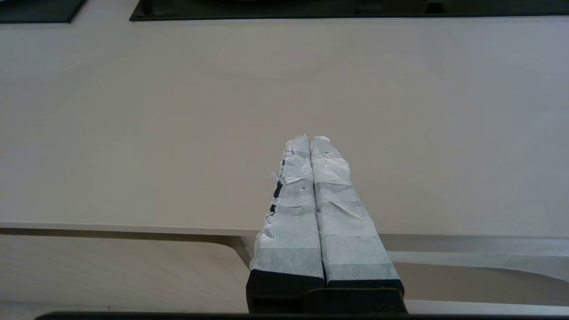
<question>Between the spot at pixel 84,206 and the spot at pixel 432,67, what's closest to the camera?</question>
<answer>spot at pixel 84,206</answer>
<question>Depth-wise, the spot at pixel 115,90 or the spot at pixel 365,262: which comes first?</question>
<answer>spot at pixel 365,262</answer>
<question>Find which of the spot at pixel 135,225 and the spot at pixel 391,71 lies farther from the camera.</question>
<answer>spot at pixel 391,71</answer>
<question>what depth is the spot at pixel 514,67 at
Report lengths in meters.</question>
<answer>0.316</answer>
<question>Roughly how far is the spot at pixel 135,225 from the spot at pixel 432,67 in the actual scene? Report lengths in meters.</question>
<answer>0.338</answer>
